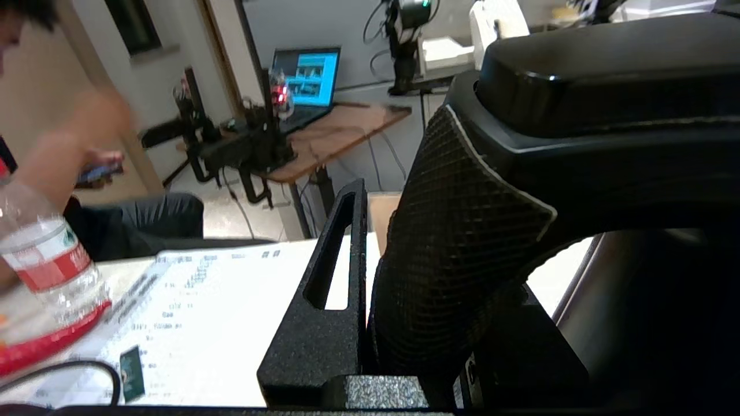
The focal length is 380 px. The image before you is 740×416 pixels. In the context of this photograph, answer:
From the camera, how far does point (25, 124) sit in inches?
66.42

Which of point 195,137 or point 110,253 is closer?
point 110,253

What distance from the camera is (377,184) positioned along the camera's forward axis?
179.1 centimetres

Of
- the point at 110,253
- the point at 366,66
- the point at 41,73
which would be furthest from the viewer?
the point at 41,73

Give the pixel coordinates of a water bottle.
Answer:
(51, 266)

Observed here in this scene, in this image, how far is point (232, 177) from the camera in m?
1.004

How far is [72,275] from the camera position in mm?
424

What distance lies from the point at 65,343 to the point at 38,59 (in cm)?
207.7

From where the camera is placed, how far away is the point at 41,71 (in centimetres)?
180.7

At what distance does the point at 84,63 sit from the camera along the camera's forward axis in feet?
6.859

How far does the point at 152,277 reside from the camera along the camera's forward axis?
20.15 inches

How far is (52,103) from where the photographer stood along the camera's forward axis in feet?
6.051

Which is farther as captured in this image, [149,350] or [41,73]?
[41,73]

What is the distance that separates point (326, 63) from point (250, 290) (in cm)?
99.2

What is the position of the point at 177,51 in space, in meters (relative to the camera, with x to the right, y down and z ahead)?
(-1.635, -1.372, 3.182)

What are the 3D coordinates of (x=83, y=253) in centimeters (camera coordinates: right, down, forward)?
(-33.9, 4.9, 44.2)

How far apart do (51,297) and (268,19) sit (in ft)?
4.018

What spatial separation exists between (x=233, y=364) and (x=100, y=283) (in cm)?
22.6
